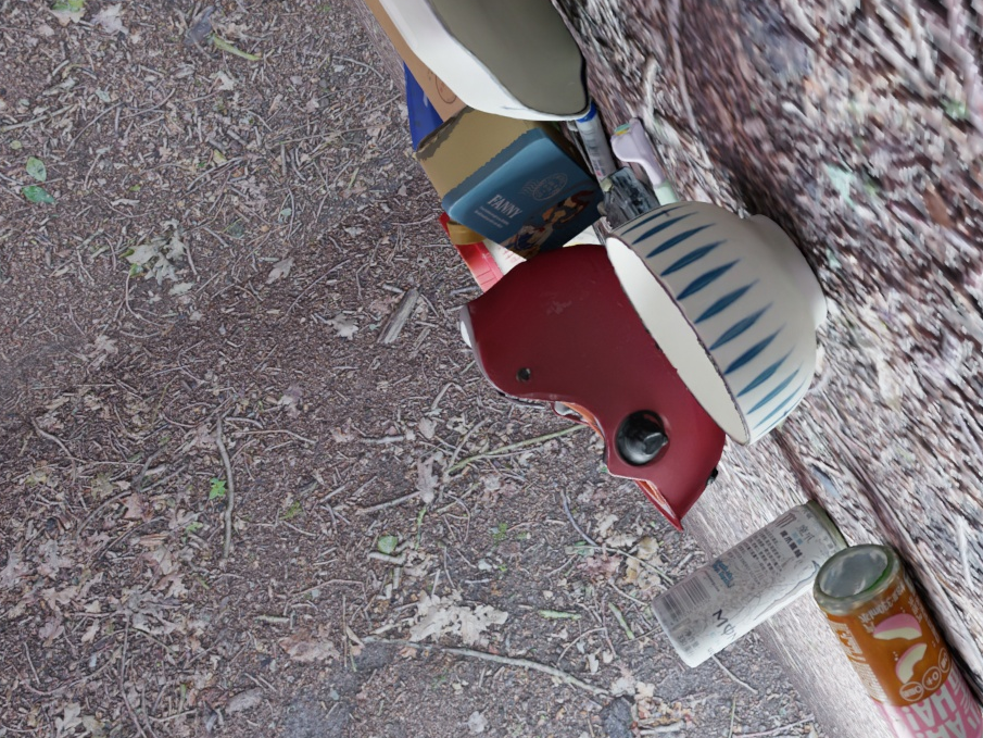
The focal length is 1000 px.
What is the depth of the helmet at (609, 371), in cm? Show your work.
Endpoints: (511, 269), (680, 527)
Real span ~ 23.6 cm
Span in pixels = sqrt((680 - 511)**2 + (527 - 269)**2) = 308 px
Depth = focal length * real span / span in pixels = 1000 * 23.6 / 308 = 76.6 cm
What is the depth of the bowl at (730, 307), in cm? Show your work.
Endpoints: (643, 213), (785, 419)
Real span ~ 11.5 cm
Span in pixels = sqrt((785 - 643)**2 + (419 - 213)**2) = 250 px
Depth = focal length * real span / span in pixels = 1000 * 11.5 / 250 = 46.0 cm
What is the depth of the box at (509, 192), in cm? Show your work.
Endpoints: (463, 111), (560, 247)
Real span ~ 12.0 cm
Span in pixels = sqrt((560 - 463)**2 + (247 - 111)**2) = 167 px
Depth = focal length * real span / span in pixels = 1000 * 12.0 / 167 = 71.9 cm
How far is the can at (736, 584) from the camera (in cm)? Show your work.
Endpoints: (668, 638), (837, 525)
Real span ~ 15.2 cm
Span in pixels = sqrt((837 - 668)**2 + (638 - 525)**2) = 203 px
Depth = focal length * real span / span in pixels = 1000 * 15.2 / 203 = 74.9 cm
